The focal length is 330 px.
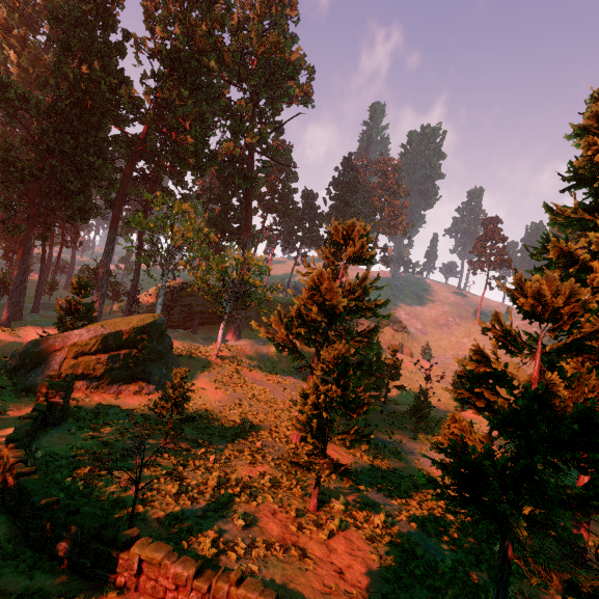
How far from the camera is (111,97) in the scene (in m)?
33.8

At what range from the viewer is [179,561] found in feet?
23.7

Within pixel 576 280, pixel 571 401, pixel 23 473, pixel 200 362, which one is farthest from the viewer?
pixel 200 362

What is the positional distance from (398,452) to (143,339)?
18.9 meters

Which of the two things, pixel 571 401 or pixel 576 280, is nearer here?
pixel 571 401

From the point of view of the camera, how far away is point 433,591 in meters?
9.43

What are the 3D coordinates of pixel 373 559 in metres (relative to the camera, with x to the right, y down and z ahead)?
(2.23, 7.91, 10.28)

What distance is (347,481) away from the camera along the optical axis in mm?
10853

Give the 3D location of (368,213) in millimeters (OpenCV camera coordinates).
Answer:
(15586, -19813, 76378)

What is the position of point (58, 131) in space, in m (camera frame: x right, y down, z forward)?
(-22.16, -15.46, 29.79)

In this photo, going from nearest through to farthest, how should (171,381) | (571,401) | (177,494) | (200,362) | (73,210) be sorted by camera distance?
(571,401)
(177,494)
(171,381)
(200,362)
(73,210)

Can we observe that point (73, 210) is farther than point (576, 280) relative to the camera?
Yes

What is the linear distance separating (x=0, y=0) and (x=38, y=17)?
24.6 ft

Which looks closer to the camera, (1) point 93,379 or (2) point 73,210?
(1) point 93,379

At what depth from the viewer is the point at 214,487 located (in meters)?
12.8

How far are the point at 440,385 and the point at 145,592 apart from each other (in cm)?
4241

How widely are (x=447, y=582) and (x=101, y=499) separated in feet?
35.9

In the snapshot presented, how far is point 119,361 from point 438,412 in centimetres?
3080

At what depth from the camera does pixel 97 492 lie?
1075 centimetres

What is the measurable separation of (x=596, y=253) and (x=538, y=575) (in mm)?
13803

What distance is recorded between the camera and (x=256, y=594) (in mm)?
6635

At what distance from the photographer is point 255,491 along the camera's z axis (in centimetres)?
1276

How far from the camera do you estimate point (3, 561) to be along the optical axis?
7616mm
